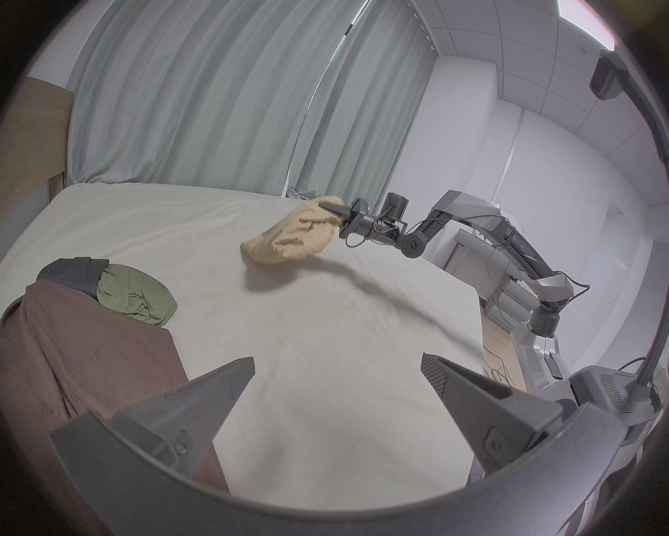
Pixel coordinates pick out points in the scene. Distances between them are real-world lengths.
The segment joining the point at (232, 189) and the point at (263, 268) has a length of 38 inches.
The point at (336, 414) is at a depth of 7 inches.
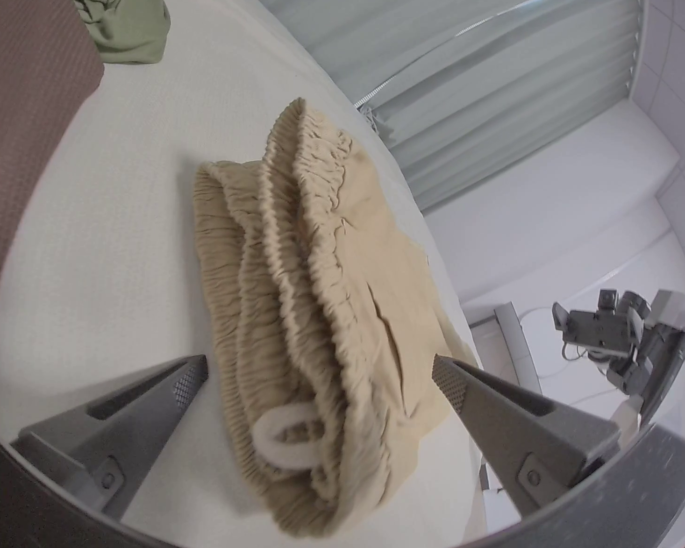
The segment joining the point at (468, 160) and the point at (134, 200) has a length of 81 inches.
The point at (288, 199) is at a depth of 3 inches.
